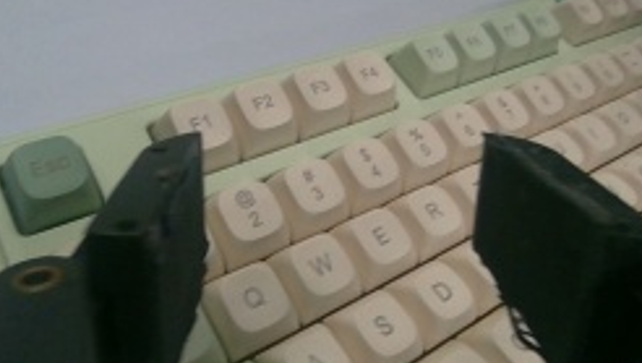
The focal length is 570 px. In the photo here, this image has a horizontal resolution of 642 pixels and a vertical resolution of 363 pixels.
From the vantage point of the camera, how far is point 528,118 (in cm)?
18.4

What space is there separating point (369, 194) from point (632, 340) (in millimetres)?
81

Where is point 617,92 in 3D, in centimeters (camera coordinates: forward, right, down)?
(21.2, 10.8, -3.2)

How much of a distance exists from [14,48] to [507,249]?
17.9cm

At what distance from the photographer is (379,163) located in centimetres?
15.3

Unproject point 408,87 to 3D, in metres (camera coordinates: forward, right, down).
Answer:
(0.186, 0.028, -0.031)

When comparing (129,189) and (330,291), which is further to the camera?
(330,291)

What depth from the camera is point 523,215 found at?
0.290ft

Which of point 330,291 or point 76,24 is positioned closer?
point 330,291

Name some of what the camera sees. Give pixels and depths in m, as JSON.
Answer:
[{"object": "keyboard", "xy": [384, 77], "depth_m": 0.172}]

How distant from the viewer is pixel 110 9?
217mm

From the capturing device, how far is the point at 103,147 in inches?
5.47

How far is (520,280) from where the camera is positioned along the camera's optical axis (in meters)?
0.09

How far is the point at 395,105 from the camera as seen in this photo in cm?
17.8

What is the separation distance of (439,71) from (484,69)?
0.94 inches

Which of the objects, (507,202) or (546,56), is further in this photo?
(546,56)

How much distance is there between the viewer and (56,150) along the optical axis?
0.12 m

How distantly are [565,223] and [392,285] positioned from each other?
0.07 m
